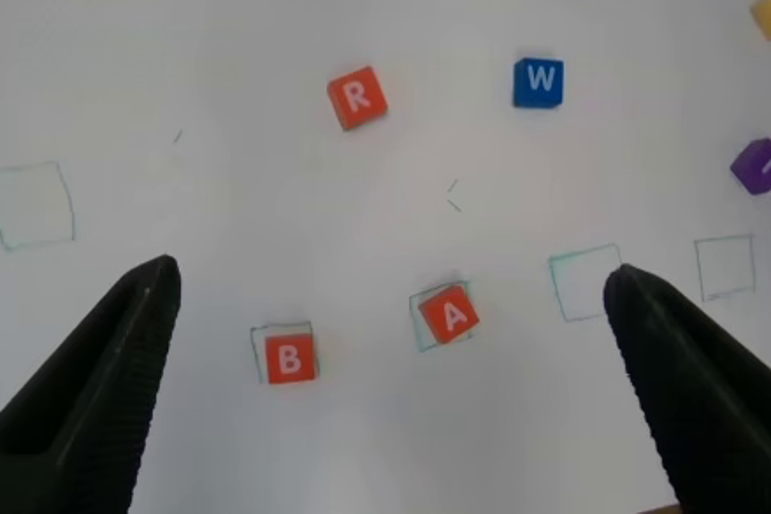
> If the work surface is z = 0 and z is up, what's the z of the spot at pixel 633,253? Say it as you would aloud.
Zero millimetres
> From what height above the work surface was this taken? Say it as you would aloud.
Three hundred seventy-eight millimetres
